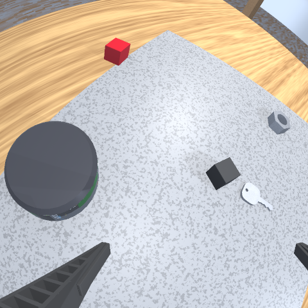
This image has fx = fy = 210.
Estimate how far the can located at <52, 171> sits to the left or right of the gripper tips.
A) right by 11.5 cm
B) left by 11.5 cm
B
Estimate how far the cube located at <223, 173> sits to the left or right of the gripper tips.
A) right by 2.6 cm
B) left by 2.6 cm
A
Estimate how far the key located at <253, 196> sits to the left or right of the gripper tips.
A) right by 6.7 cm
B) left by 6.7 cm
A
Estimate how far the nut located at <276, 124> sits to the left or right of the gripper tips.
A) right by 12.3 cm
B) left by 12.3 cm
A
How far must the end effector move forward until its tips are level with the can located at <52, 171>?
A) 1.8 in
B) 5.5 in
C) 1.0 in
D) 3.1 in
A
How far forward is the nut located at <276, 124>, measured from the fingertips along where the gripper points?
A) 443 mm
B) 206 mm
B
